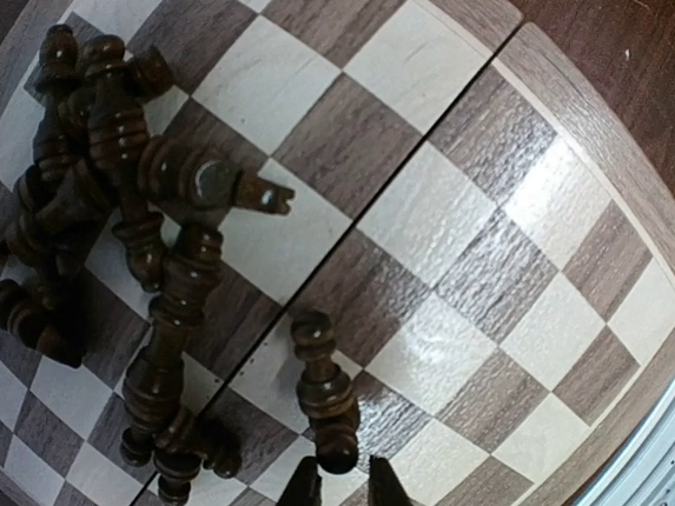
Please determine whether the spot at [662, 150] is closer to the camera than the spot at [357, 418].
no
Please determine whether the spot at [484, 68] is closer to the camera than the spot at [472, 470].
yes
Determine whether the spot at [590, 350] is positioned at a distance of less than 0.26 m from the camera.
yes
